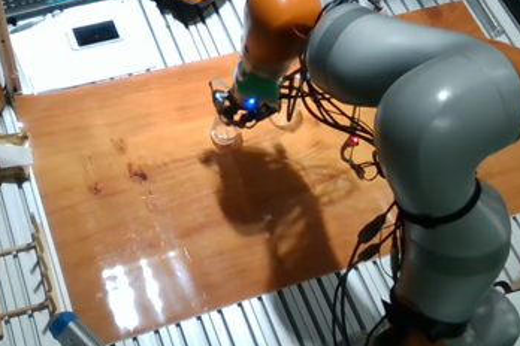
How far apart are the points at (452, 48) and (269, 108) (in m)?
0.572
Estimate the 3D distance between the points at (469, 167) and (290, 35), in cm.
39.3
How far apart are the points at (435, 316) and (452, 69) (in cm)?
33.9
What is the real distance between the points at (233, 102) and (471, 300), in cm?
64.0
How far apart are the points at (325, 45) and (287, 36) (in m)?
0.138
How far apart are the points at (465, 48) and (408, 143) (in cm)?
15.1
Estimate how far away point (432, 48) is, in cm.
86.4
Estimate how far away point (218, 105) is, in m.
1.382
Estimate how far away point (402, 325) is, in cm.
95.1
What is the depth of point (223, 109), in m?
1.397
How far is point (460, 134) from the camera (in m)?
0.759
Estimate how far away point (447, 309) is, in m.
0.907
